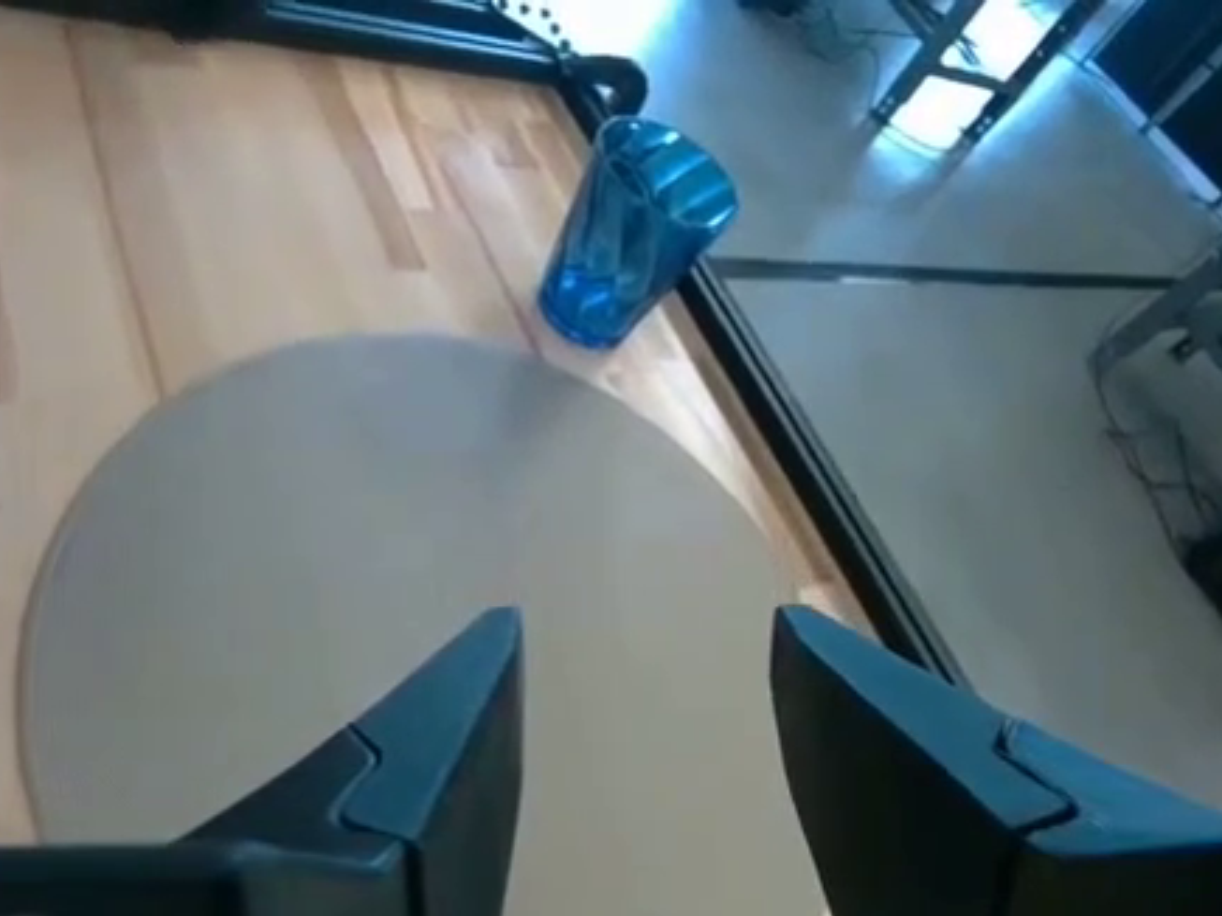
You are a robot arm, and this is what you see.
**How wide do my fingers need to spread to hold the cup at (x=636, y=226) (meters)?**
0.077

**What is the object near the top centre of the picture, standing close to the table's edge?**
It is a clear blue plastic or glass tumbler.

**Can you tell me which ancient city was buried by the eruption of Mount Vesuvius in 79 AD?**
Pompeii was buried by that eruption, along with nearby towns such as Herculaneum.

**If you measured the cup at (x=636, y=226) with a tape, what would you get along its longest side (meters)?**
0.133

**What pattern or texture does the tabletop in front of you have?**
Wood grain in light and darker strips

**Say which is nearer to the lens: the cup at (x=636, y=226) or the mat at (x=338, y=566).**
mat

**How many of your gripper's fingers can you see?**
I can see two gripper fingers.

